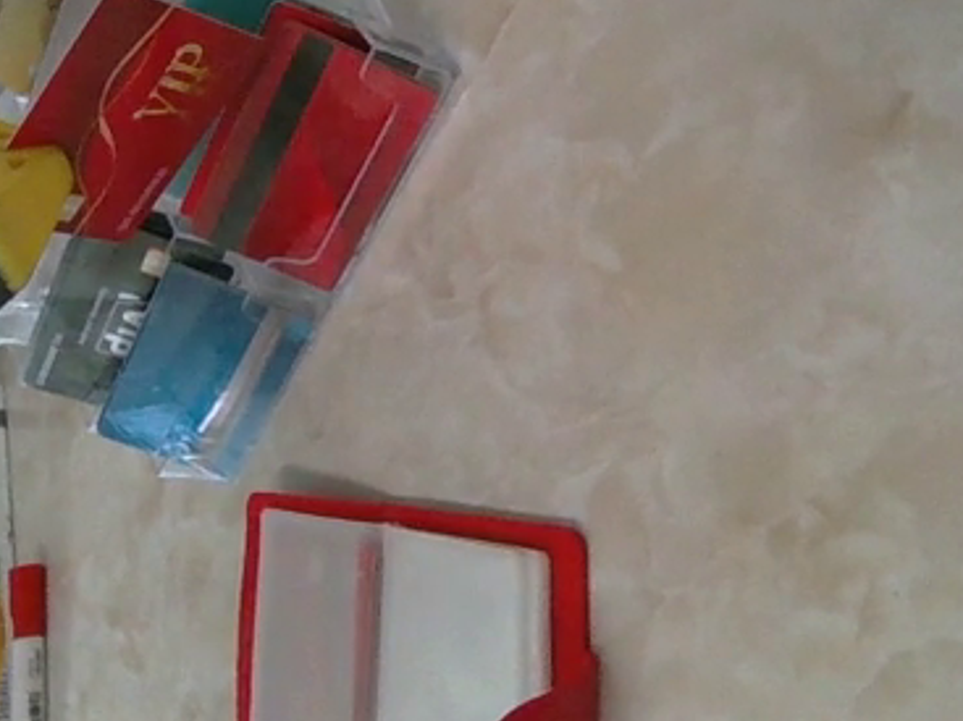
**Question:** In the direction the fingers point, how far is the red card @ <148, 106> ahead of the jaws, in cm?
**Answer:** 21.4 cm

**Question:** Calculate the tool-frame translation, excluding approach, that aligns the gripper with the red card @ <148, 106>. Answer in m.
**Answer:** left 0.102 m, down 0.031 m

